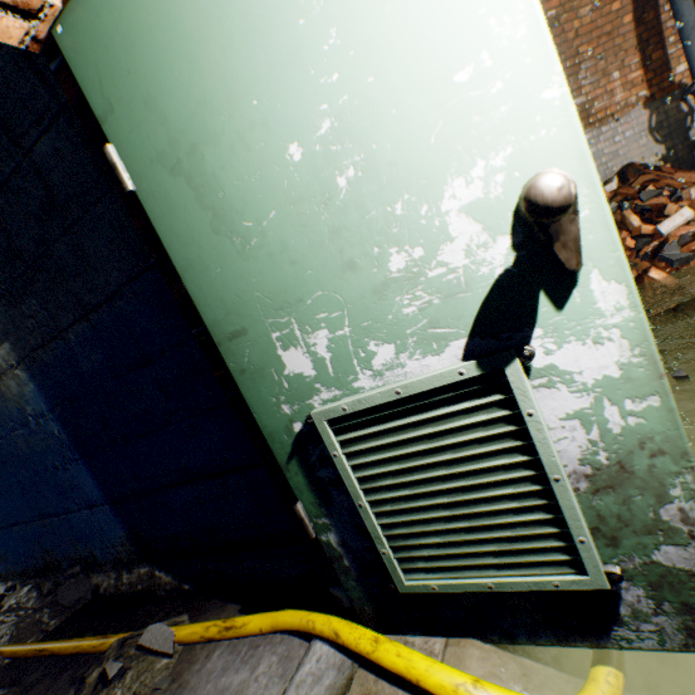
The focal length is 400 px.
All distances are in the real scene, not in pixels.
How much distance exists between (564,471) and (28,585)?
4326 mm

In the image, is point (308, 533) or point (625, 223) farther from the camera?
point (625, 223)

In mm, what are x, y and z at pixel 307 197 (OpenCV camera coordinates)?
(-93, -358, 991)

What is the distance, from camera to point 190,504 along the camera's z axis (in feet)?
7.17

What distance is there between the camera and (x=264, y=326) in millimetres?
1169

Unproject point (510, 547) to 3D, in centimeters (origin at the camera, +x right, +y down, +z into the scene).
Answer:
(43, 52, 100)

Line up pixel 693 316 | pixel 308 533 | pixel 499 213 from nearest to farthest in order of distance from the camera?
pixel 499 213 → pixel 308 533 → pixel 693 316

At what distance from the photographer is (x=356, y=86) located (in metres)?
0.87

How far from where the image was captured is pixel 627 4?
16.7ft

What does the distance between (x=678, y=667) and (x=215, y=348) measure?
5.39 feet

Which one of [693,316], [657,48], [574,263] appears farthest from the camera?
[657,48]

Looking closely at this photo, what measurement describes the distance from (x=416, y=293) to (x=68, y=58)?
1.17 m

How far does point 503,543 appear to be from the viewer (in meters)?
1.02

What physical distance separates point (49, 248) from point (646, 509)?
2535 mm

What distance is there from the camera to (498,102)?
0.76m

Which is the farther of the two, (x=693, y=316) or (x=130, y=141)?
(x=693, y=316)

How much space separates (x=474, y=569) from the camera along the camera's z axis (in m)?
1.08

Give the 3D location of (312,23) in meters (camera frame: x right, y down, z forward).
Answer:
(-0.07, -0.67, 0.87)

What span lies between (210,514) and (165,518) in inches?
15.3

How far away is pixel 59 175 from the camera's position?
1.83 meters

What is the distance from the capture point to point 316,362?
113cm

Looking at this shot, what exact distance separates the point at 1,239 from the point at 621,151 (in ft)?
22.4

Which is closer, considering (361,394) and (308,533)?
(361,394)
